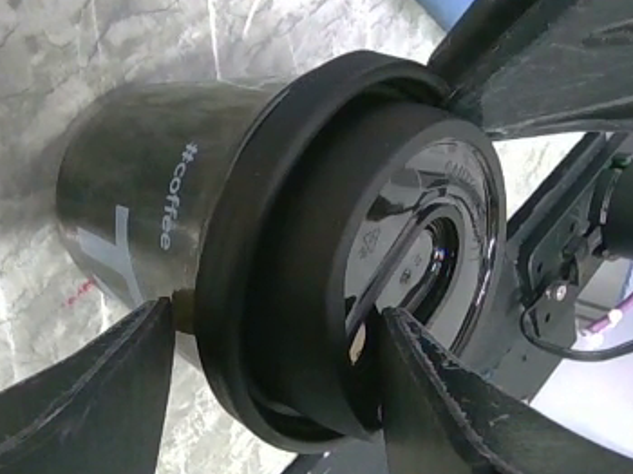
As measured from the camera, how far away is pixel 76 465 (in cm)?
8.7

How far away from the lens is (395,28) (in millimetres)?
290

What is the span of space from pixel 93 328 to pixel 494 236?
0.414 feet

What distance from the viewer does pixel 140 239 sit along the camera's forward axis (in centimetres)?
15.3

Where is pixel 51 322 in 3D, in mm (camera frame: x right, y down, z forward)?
(-79, 26, 209)

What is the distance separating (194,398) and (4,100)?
124mm

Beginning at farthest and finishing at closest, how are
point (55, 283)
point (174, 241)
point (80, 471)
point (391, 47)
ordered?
point (391, 47), point (55, 283), point (174, 241), point (80, 471)

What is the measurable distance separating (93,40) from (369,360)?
125 mm

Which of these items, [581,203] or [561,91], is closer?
[561,91]

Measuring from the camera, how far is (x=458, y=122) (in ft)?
0.46

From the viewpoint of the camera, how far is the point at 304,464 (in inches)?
12.17

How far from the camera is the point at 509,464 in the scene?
0.07 metres

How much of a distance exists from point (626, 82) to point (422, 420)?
96 millimetres

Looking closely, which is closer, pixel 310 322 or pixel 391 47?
pixel 310 322

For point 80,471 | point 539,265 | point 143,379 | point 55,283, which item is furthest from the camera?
point 539,265

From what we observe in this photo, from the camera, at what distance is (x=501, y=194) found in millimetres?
165

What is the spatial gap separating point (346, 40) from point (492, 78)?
0.13 meters

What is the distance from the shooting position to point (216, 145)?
14.1 cm

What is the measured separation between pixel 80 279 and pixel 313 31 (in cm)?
12.1

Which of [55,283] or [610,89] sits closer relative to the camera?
[610,89]

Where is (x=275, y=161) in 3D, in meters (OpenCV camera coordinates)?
(-0.007, -0.013, 0.125)

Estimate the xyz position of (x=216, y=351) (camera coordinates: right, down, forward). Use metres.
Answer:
(-0.018, 0.021, 0.128)

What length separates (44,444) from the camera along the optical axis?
0.252 feet
